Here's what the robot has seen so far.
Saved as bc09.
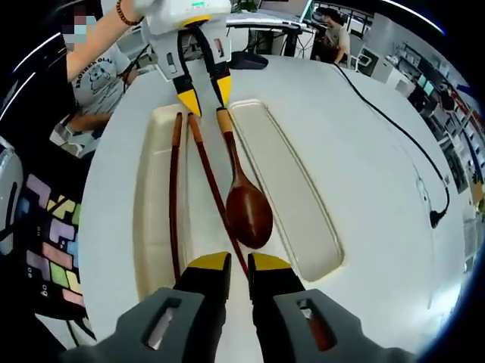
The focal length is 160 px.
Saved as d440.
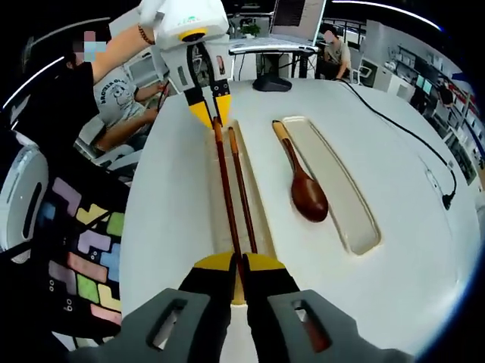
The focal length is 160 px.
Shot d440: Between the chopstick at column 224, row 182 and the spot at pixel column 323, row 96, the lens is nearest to the chopstick at column 224, row 182.
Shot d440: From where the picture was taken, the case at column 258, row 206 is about 167 mm away.
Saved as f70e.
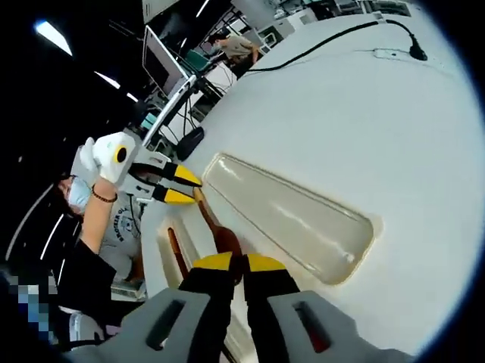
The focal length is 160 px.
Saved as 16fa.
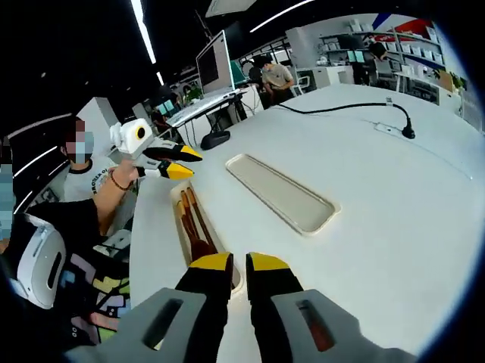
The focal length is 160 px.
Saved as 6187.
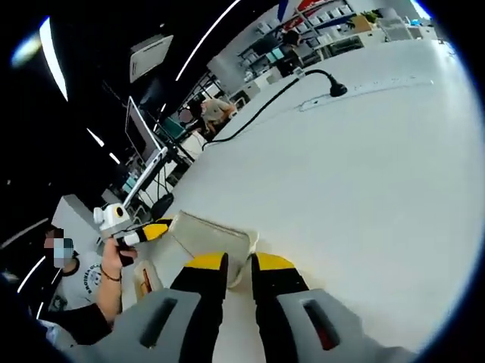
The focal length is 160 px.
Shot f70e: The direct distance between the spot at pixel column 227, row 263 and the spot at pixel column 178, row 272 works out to 150 mm.
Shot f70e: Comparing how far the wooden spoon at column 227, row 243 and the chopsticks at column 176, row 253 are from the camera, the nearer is the wooden spoon.
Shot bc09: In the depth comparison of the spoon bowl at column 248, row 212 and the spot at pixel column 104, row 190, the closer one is the spoon bowl at column 248, row 212.
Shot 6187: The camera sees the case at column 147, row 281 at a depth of 204 mm.
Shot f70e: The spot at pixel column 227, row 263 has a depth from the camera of 85 mm.
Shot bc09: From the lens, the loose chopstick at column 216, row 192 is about 154 mm away.
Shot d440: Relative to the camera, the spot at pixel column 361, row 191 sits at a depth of 162 mm.
